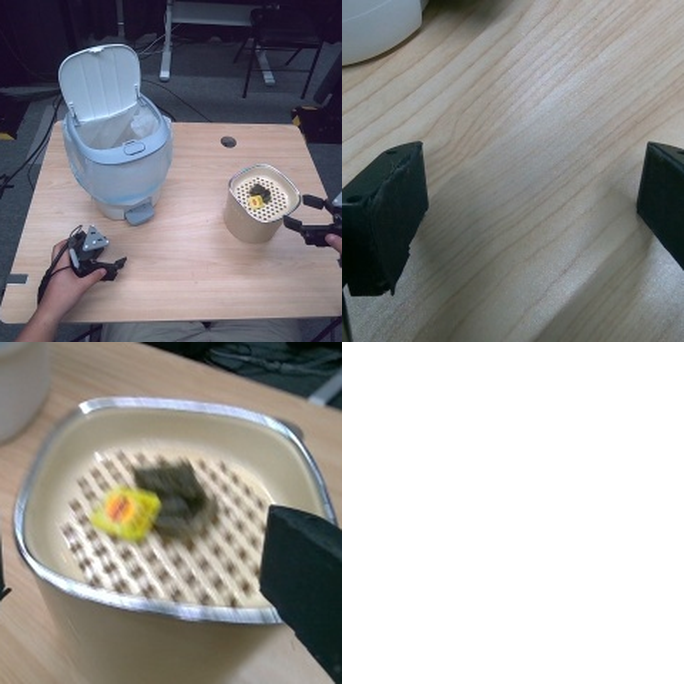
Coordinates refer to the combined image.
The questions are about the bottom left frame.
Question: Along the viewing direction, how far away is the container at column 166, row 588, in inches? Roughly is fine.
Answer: Roughly 7 inches

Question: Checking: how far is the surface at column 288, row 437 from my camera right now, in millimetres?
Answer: Roughly 222 millimetres

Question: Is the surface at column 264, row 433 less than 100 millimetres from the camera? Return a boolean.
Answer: False

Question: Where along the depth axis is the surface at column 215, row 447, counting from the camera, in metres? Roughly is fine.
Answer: Roughly 0.24 metres

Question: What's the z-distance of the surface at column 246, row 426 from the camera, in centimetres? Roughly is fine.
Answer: Roughly 23 centimetres

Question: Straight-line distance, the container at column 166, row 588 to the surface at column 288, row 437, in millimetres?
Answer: Roughly 110 millimetres

